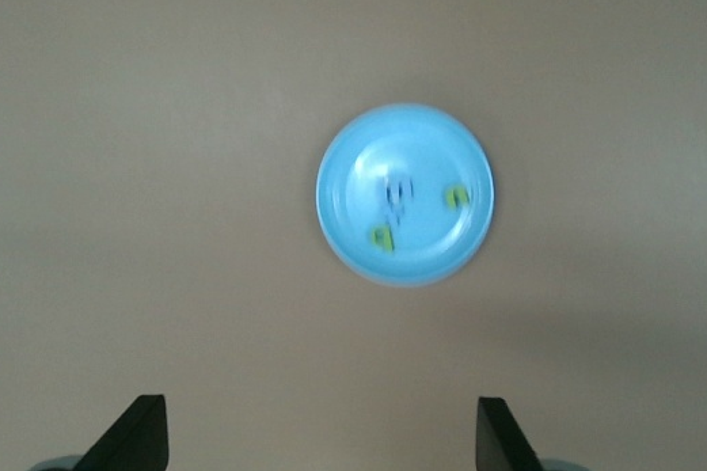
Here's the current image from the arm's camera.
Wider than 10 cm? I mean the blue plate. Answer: Yes.
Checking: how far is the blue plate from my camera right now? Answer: Estimated at 61.2 cm.
